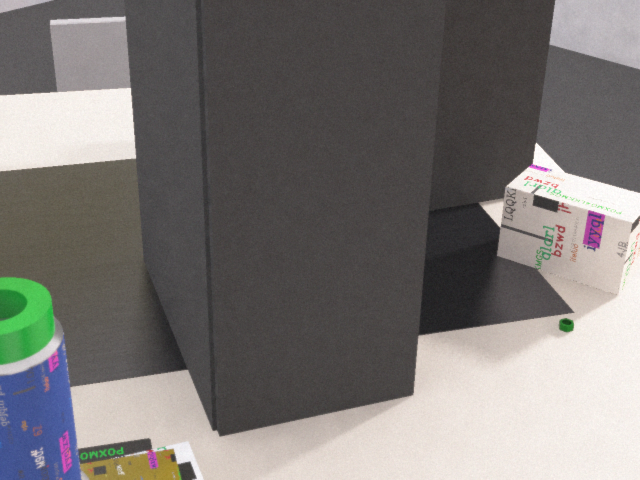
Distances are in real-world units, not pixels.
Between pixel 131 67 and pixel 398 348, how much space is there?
1.158 feet

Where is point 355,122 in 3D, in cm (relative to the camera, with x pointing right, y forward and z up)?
(2.5, 71.9, 8.2)

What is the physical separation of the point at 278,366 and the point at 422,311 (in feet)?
0.723

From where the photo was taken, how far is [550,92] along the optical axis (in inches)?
155.90

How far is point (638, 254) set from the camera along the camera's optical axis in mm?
1030

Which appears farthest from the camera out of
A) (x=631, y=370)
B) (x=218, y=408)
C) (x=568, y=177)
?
(x=568, y=177)

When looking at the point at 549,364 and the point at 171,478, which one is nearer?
the point at 171,478

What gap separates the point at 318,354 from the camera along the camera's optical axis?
31.83 inches

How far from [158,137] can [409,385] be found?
0.963 feet

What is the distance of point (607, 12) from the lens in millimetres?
4213

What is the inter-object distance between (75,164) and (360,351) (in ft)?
1.834

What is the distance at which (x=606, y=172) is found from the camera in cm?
335.2

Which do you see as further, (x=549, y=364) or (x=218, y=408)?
(x=549, y=364)

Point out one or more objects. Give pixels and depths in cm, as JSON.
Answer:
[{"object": "box", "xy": [572, 228], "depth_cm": 100.5}]

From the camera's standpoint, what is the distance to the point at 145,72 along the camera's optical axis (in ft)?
2.838

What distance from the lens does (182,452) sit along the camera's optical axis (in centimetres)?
73.7

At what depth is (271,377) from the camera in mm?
803

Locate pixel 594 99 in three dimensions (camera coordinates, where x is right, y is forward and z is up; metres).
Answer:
(1.043, 3.906, 0.534)
